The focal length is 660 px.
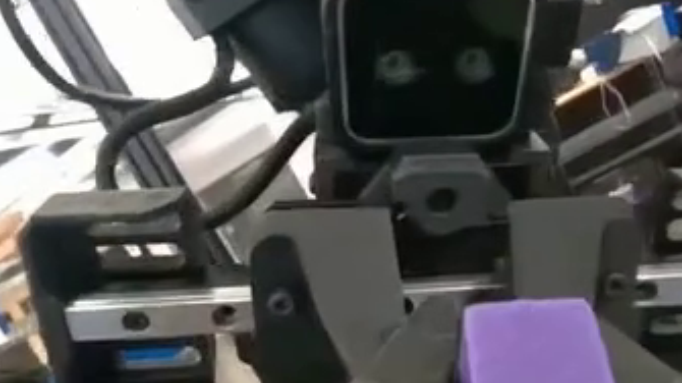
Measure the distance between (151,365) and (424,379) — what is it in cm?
11.1

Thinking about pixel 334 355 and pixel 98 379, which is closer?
pixel 334 355

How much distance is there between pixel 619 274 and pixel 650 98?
3.93 metres

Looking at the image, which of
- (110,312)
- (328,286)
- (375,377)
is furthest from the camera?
(110,312)

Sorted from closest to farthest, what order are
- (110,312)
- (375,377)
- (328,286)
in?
(375,377) → (328,286) → (110,312)

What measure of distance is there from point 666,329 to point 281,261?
106mm

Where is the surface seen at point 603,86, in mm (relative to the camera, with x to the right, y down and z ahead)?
(1573, -627, 3784)

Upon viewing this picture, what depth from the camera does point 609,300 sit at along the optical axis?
12.9 cm

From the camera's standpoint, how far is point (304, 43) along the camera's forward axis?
0.20 m

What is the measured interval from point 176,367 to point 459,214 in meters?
0.08

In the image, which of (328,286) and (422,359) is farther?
(328,286)

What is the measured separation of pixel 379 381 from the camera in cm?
7.2

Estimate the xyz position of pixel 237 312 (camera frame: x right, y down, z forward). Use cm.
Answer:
(-2.3, 2.8, 15.3)

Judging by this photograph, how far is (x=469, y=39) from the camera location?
146 mm

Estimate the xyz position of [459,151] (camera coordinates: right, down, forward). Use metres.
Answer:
(0.030, -0.010, 0.162)

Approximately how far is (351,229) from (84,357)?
75 millimetres

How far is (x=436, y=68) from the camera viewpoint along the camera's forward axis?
151 millimetres

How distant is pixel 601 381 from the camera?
2.57 inches

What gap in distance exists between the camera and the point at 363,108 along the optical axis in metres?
0.16

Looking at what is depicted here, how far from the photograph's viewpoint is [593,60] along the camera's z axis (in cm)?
380.0

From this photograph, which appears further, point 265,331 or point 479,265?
point 479,265

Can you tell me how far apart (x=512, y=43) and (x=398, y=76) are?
27 mm

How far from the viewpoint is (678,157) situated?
3721mm
